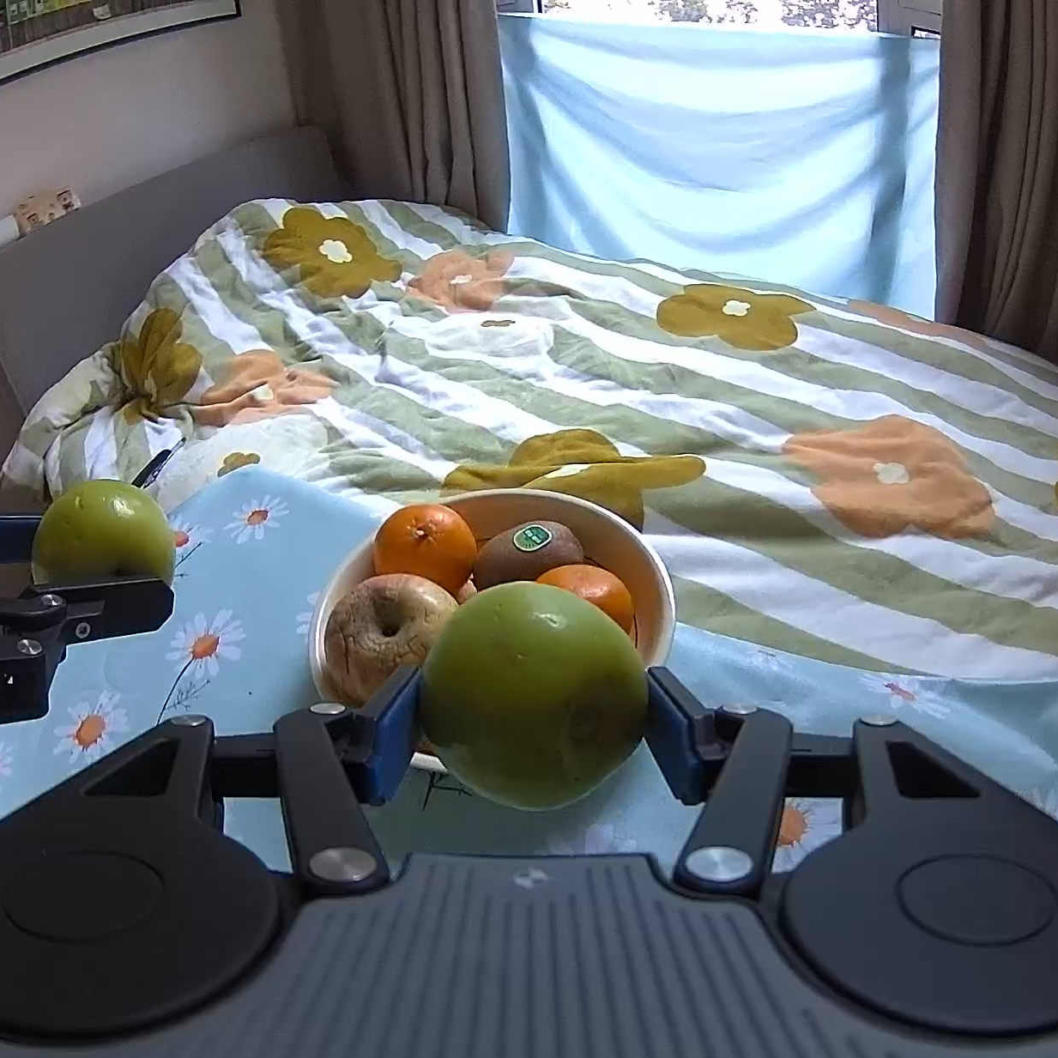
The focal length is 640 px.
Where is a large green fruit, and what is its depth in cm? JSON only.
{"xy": [532, 687], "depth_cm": 11.6}
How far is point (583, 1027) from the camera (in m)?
0.038
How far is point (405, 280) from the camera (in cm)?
131.5
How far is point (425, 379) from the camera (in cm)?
100.9
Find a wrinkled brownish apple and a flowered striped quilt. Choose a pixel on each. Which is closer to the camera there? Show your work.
Wrinkled brownish apple: at (384, 625), depth ≈ 30.5 cm
Flowered striped quilt: at (866, 486), depth ≈ 69.2 cm
Compare the depths: 30.5 < 69.2
Answer: wrinkled brownish apple
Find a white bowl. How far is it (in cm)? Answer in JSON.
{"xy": [613, 544], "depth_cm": 37.9}
